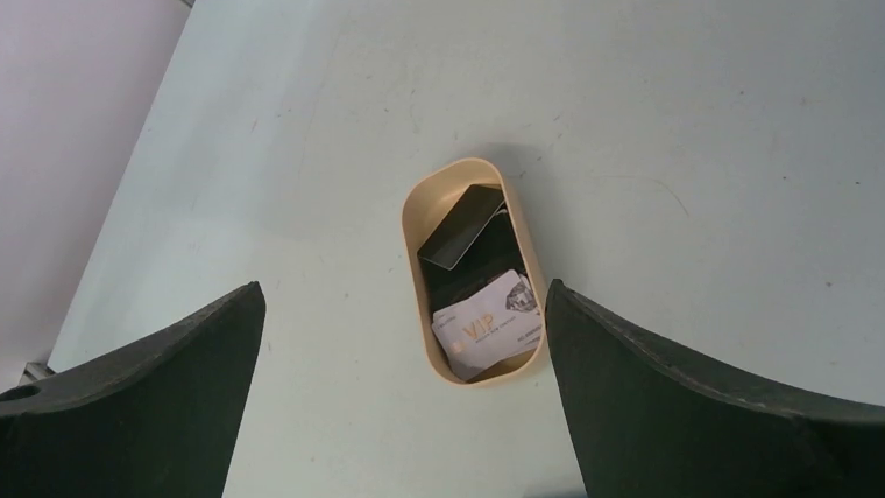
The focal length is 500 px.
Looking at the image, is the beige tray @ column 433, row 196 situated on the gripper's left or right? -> right
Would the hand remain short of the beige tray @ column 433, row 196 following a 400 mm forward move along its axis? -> no
